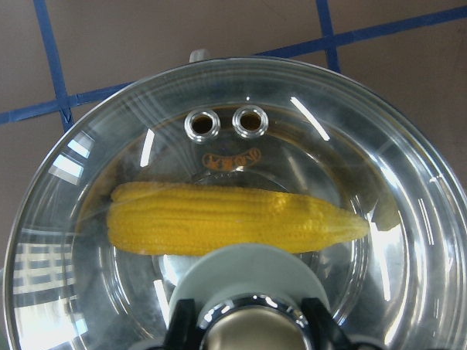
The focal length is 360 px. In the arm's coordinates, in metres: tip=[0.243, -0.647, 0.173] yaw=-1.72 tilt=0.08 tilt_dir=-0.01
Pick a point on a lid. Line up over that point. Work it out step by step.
Lid: pixel (271, 137)
Where the gripper would land: (248, 317)
Offset right in the picture ~ 0.021 m
Offset up in the picture ~ 0.089 m
Picture right, in the arm's axes = (cos(yaw), sin(yaw)) = (cos(-1.72), sin(-1.72)) = (-0.149, -0.989)
Picture up, in the arm's axes = (-sin(yaw), cos(yaw)) = (0.989, -0.149)
Move = offset right * picture right + offset up * picture up = 0.021 * (-0.149, -0.989) + 0.089 * (0.989, -0.149) = (0.085, -0.034) m
Goal = tip + move = (0.243, -0.647) + (0.085, -0.034) = (0.328, -0.681) m
Distance to move = sqrt(0.085**2 + (-0.034)**2) = 0.092 m
Lined up before moving (within 0.02 m)? 0.092 >= 0.02, so no
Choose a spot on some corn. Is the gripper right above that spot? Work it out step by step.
Corn: pixel (155, 218)
Where the gripper would land: (248, 317)
Offset right in the picture ~ -0.056 m
Offset up in the picture ~ 0.037 m
Picture right, in the arm's axes = (cos(yaw), sin(yaw)) = (cos(-1.72), sin(-1.72)) = (-0.149, -0.989)
Picture up, in the arm's axes = (-sin(yaw), cos(yaw)) = (0.989, -0.149)
Move = offset right * picture right + offset up * picture up = -0.056 * (-0.149, -0.989) + 0.037 * (0.989, -0.149) = (0.045, 0.050) m
Goal = tip + move = (0.243, -0.647) + (0.045, 0.050) = (0.288, -0.597) m
Distance to move = sqrt(0.045**2 + 0.050**2) = 0.067 m
Lined up (within 0.02 m)? 0.067 >= 0.02, so no
